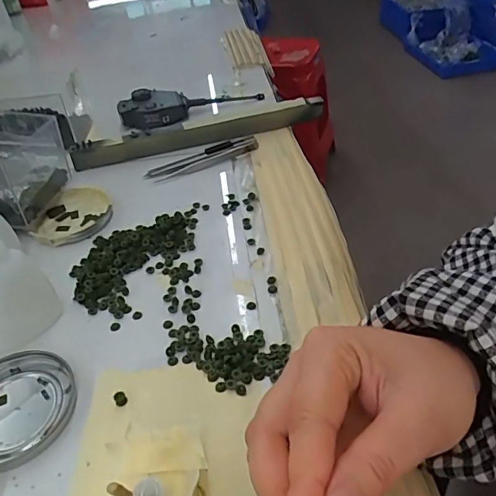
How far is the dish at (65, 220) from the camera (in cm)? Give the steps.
Endpoints: (35, 222), (108, 221)
True size ≈ 7.1 cm
Size in the image = sqrt((108 - 35)^2 + (222 - 221)^2) = 73 px
Focal length ≈ 460 px
Depth = focal length * true size / size in the image = 460 * 7.1 / 73 = 44.7 cm
